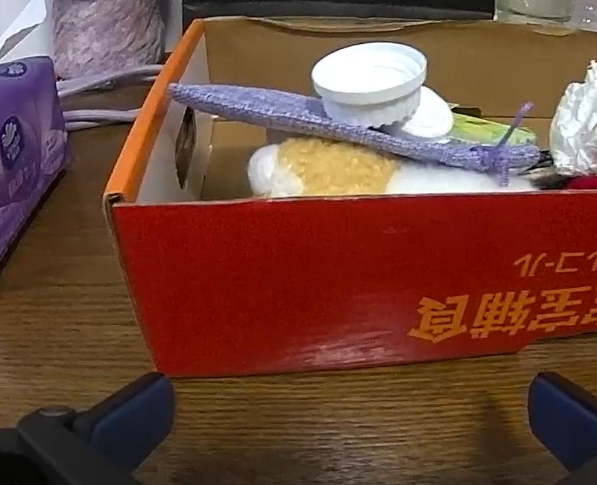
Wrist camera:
From this vantage point, how far off is pixel column 572, row 244?
Options: 8 cm | 16 cm | 60 cm | 31 cm
-> 16 cm
Could you estimate how far pixel column 534, row 304 is from the camera?
Options: 8 cm | 18 cm
-> 18 cm
depth of pixel column 179, row 98
Options: 34 cm | 20 cm | 60 cm | 106 cm
-> 20 cm
